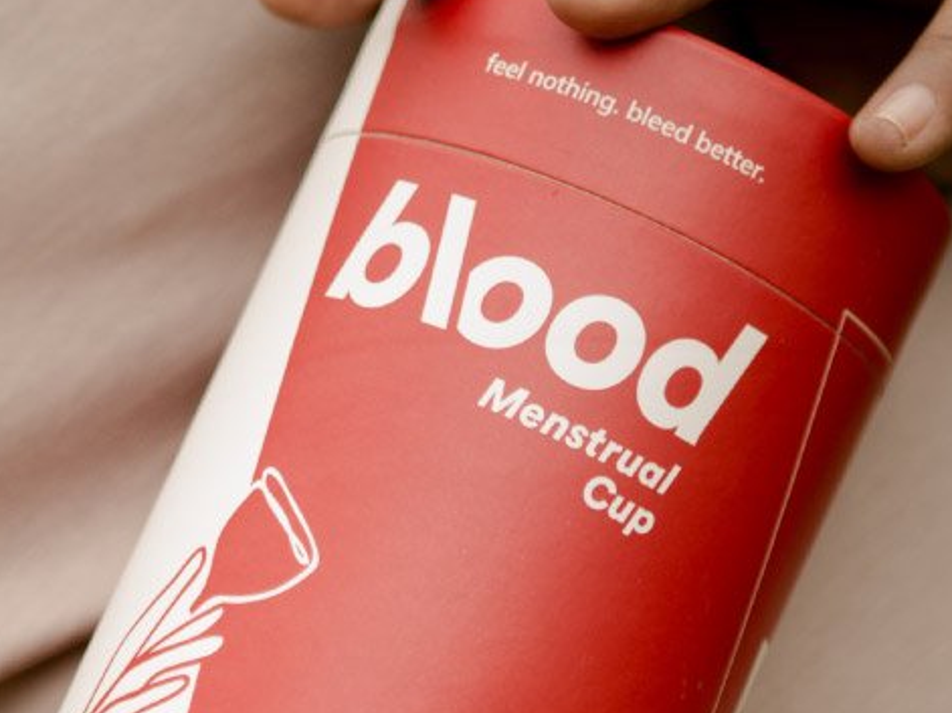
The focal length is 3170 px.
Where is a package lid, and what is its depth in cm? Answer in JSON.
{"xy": [668, 142], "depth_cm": 37.4}
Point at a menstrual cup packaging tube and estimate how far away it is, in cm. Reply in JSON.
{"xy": [455, 582], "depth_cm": 36.9}
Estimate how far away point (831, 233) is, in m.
0.378
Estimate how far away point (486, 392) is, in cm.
37.2
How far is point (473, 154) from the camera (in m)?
0.380
